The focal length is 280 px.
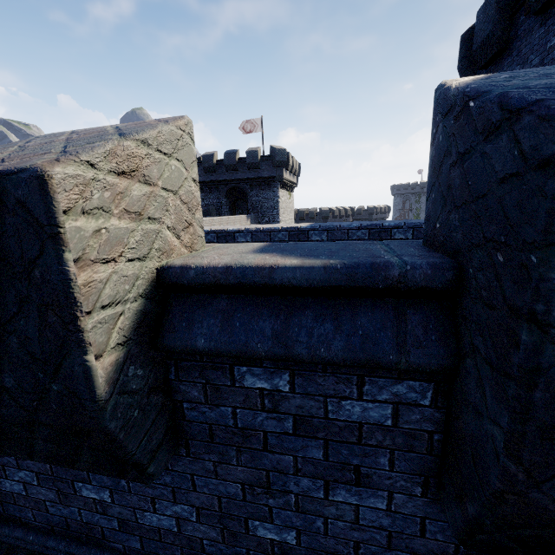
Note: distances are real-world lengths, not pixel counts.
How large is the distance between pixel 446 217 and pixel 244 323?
1.23 m

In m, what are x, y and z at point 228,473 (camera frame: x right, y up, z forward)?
(-0.33, -1.34, 1.89)

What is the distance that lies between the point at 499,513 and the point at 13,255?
84.5 inches

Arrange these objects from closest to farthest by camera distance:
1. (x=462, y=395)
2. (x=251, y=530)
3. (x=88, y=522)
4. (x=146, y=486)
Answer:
(x=462, y=395), (x=251, y=530), (x=146, y=486), (x=88, y=522)

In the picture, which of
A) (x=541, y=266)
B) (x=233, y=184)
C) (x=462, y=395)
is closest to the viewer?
(x=541, y=266)

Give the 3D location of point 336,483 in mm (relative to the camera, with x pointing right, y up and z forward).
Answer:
(366, -1268, 1709)

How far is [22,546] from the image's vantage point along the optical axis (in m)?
2.85

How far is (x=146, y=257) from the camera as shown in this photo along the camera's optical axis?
5.18ft

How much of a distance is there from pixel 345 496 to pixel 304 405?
667 mm

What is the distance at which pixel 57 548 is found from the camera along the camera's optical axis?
2.48 m

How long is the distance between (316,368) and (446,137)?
1436 mm

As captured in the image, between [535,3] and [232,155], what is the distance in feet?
84.8

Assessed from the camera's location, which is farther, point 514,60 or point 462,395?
point 514,60

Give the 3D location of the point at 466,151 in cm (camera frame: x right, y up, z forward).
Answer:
(84, 56, 124)

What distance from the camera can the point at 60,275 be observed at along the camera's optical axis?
1.14 meters

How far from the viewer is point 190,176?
2033 mm

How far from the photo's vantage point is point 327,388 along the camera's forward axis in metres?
1.57

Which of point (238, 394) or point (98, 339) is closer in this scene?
point (98, 339)

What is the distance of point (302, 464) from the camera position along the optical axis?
68.2 inches

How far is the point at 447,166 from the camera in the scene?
1.47 meters

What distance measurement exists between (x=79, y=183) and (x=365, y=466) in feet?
6.85

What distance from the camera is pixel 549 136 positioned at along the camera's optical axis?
745mm

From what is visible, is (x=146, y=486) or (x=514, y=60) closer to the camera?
(x=146, y=486)
